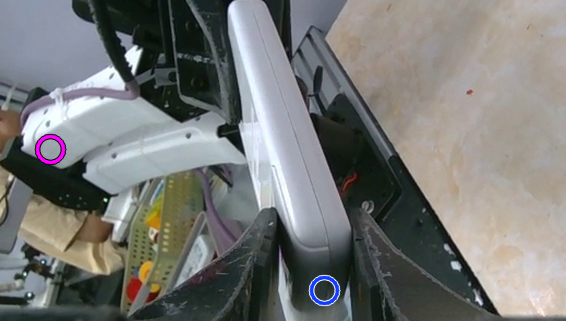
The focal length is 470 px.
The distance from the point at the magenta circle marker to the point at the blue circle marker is 443 millimetres.
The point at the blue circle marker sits 129 millimetres from the camera.
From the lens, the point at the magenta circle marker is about 496 millimetres away.
